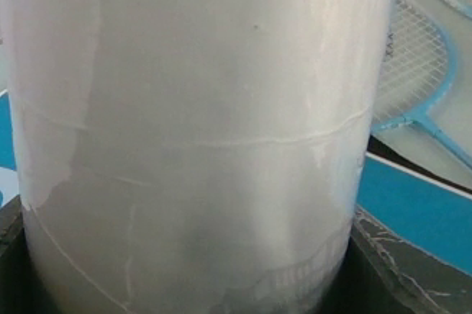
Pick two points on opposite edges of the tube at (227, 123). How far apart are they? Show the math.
Physical size ≈ 5.5 cm
Opposite edges: (13, 123), (369, 123)
Apparent size = 369 - 13 = 356 px
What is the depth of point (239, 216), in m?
0.088
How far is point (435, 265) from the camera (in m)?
0.096
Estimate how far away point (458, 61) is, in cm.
53.2
